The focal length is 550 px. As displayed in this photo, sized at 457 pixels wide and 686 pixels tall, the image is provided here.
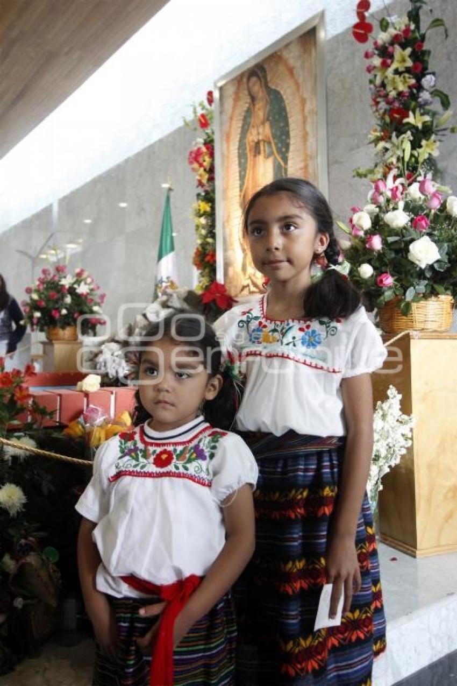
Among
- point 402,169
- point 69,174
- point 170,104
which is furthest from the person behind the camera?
point 69,174

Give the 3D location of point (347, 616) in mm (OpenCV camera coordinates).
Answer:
(291, 670, 1350)

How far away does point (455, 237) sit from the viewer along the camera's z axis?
2.37 m

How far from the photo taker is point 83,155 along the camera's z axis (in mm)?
7824

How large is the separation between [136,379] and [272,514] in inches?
18.3

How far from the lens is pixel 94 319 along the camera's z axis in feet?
18.5

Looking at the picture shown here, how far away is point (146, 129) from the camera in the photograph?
682 centimetres

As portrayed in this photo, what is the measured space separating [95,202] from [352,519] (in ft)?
23.0

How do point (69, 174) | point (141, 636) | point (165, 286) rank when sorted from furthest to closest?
point (69, 174) → point (165, 286) → point (141, 636)

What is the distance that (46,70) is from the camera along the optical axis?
225 inches

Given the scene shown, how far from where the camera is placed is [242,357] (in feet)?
4.66

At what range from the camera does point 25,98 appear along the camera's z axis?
6465 millimetres

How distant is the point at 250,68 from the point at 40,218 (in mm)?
4659

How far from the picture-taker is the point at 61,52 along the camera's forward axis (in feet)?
17.6

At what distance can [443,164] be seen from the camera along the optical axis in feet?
10.4

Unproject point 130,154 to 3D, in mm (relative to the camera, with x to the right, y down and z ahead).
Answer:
(-1249, -2409, 7059)

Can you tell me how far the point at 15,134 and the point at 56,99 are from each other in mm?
1153

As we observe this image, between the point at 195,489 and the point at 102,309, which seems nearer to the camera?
the point at 195,489

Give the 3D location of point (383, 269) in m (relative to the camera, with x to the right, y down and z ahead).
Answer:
(0.67, -0.32, 2.39)

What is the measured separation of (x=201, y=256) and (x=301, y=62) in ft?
5.96

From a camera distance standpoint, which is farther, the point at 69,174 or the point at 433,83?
the point at 69,174

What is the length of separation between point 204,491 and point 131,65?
7.11 meters

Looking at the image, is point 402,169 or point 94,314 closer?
point 402,169
